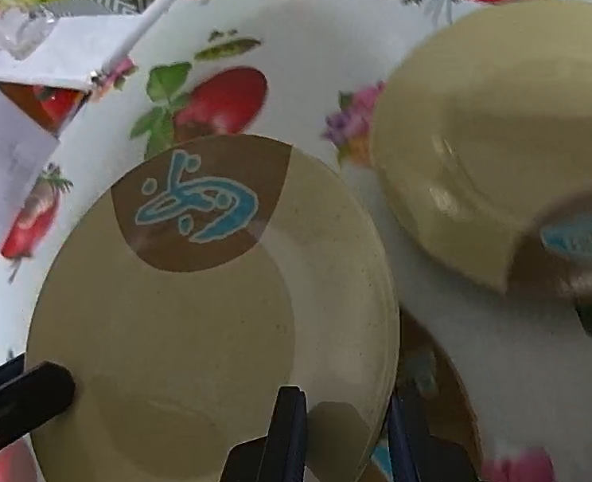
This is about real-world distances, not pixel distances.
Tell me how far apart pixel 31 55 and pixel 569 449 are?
0.68 m

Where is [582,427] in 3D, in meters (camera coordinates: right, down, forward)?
(0.089, 0.057, 0.126)

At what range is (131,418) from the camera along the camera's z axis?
6.01 inches

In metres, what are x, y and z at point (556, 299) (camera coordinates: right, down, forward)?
(0.088, 0.019, 0.149)

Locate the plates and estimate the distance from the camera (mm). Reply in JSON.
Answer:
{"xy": [549, 131], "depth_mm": 175}

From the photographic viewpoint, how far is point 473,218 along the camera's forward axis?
162mm

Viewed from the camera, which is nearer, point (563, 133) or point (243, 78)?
point (563, 133)

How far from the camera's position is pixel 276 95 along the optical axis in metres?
0.26

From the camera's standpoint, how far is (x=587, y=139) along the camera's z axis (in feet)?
0.54

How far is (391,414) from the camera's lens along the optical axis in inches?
4.21

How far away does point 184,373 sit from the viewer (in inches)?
6.02

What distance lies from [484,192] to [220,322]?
105 mm

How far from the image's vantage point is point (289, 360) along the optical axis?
0.454 ft

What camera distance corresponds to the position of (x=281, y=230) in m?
0.15

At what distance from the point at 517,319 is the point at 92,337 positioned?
0.15m

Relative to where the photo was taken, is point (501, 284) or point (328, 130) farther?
point (328, 130)

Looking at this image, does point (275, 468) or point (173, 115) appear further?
point (173, 115)

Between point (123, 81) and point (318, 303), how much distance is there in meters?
0.29
